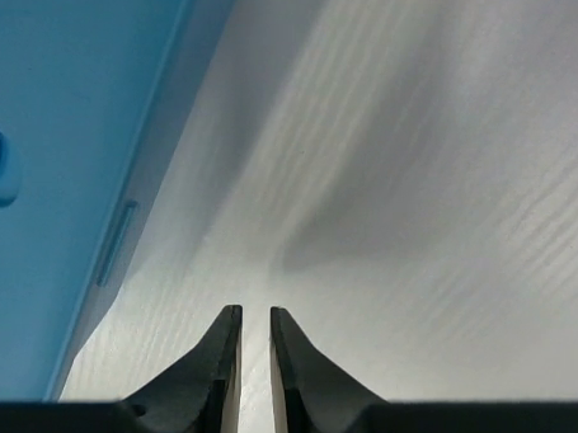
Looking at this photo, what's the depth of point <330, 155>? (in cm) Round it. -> Its depth is about 14 cm.
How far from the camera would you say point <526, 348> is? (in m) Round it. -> Maybe 0.16 m.
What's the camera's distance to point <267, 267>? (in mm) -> It's about 163 mm away.
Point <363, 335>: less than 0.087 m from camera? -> Nope
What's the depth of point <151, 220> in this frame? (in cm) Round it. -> Around 16 cm.
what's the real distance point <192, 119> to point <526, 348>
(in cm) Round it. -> Just about 13 cm.
